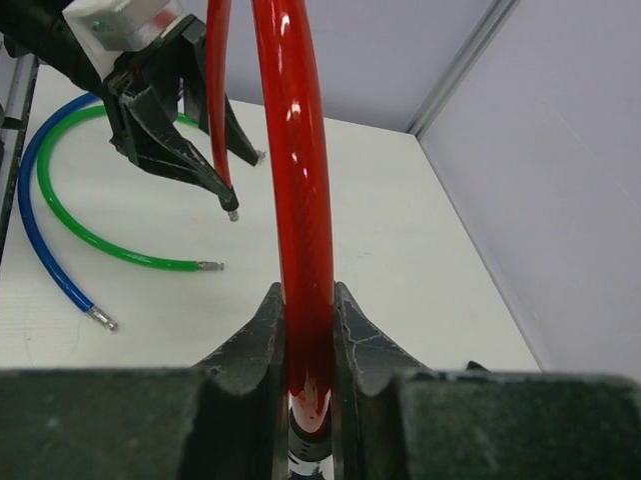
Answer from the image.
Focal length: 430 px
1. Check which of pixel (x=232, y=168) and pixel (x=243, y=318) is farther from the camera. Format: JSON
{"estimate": "pixel (x=232, y=168)"}
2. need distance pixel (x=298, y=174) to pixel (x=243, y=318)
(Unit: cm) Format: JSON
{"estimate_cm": 44.0}
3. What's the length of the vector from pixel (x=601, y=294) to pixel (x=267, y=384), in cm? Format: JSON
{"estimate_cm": 69.1}
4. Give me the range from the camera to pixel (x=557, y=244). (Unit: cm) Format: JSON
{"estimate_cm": 68.2}
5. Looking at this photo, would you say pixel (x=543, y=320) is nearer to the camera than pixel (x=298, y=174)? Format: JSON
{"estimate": false}
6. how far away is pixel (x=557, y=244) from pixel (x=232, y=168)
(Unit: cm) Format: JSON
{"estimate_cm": 52.0}
